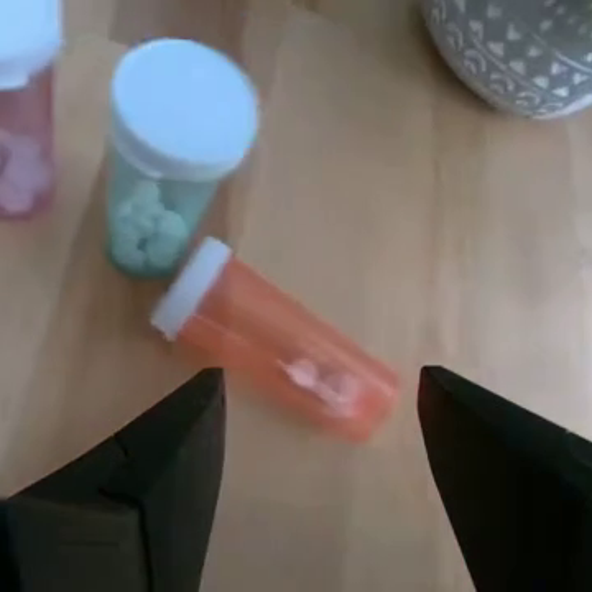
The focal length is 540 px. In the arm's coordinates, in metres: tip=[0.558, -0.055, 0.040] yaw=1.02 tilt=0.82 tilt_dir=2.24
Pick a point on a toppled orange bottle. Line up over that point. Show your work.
Toppled orange bottle: pixel (278, 344)
Going straight down, the gripper lands at: (268, 418)
Gap right in the image ≈ -0.002 m
Gap up in the image ≈ 0.016 m
Image right, in the arm's axes = (cos(yaw), sin(yaw)) = (cos(1.02), sin(1.02)) = (0.523, 0.852)
Image up, in the arm's axes = (-sin(yaw), cos(yaw)) = (-0.852, 0.523)
Move = gap right * image right + gap up * image up = -0.002 * (0.523, 0.852) + 0.016 * (-0.852, 0.523) = (-0.015, 0.007) m
New position = tip + move = (0.558, -0.055) + (-0.015, 0.007) = (0.543, -0.048) m
Length of the move = sqrt((-0.015)^2 + 0.007^2) = 0.017 m
Lined up already (within 0.02 m)? 0.017 < 0.02, so yes
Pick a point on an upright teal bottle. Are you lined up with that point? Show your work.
Upright teal bottle: pixel (161, 157)
Going straight down, the gripper lands at: (268, 418)
Gap right in the image ≈ -0.041 m
Gap up in the image ≈ 0.030 m
Image right, in the arm's axes = (cos(yaw), sin(yaw)) = (cos(1.02), sin(1.02)) = (0.523, 0.852)
Image up, in the arm's axes = (-sin(yaw), cos(yaw)) = (-0.852, 0.523)
Move = gap right * image right + gap up * image up = -0.041 * (0.523, 0.852) + 0.030 * (-0.852, 0.523) = (-0.047, -0.019) m
New position = tip + move = (0.558, -0.055) + (-0.047, -0.019) = (0.511, -0.074) m
Length of the move = sqrt((-0.047)^2 + (-0.019)^2) = 0.051 m
Lined up (within 0.02 m)? 0.051 >= 0.02, so no
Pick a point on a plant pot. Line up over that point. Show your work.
Plant pot: pixel (533, 48)
Going straight down, the gripper lands at: (268, 418)
Gap right in the image ≈ 0.076 m
Gap up in the image ≈ 0.118 m
Image right, in the arm's axes = (cos(yaw), sin(yaw)) = (cos(1.02), sin(1.02)) = (0.523, 0.852)
Image up, in the arm's axes = (-sin(yaw), cos(yaw)) = (-0.852, 0.523)
Move = gap right * image right + gap up * image up = 0.076 * (0.523, 0.852) + 0.118 * (-0.852, 0.523) = (-0.061, 0.126) m
New position = tip + move = (0.558, -0.055) + (-0.061, 0.126) = (0.497, 0.071) m
Length of the move = sqrt((-0.061)^2 + 0.126^2) = 0.140 m
Lined up already (within 0.02 m)? 0.140 >= 0.02, so no
